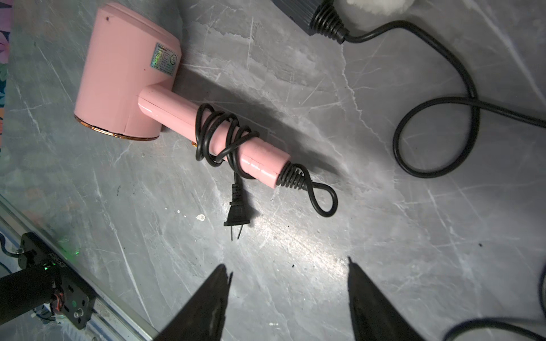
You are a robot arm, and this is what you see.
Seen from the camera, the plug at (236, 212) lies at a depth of 21.3 centimetres.
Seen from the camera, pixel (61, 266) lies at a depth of 33.7 centimetres.
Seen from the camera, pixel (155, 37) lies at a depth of 18.8 centimetres.
